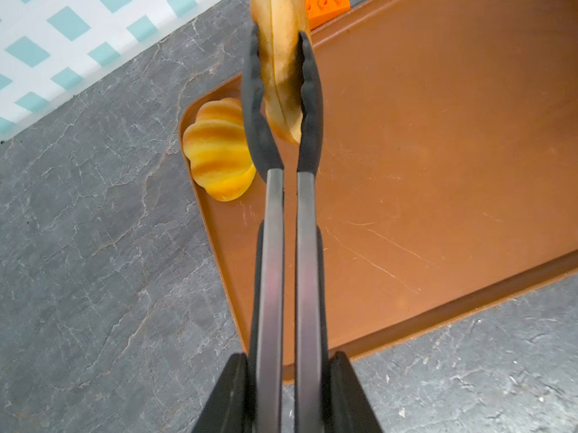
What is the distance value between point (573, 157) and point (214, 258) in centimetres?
30.6

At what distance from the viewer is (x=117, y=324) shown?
0.968ft

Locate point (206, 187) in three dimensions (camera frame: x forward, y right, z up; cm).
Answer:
(26.3, -7.6, 2.5)

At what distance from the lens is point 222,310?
273 mm

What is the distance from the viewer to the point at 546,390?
0.698 feet

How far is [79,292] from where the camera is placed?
31.0 cm

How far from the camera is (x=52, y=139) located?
1.148 feet

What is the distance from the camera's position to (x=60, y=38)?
32.8cm

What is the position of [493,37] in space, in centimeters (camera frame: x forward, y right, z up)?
(24.9, 18.0, 14.8)

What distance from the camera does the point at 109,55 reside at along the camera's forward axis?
368 mm

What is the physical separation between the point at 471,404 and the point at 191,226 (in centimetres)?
27.7

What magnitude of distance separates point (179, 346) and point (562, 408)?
0.309 meters

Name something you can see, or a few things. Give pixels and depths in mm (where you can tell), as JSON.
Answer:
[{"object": "ring doughnut", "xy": [278, 5]}, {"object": "ridged bun", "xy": [220, 153], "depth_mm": 245}]

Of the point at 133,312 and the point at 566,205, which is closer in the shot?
the point at 566,205

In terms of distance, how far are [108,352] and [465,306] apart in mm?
334

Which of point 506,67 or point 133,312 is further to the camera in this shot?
point 133,312

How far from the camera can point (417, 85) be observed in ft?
0.845

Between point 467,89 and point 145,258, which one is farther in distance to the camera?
point 145,258
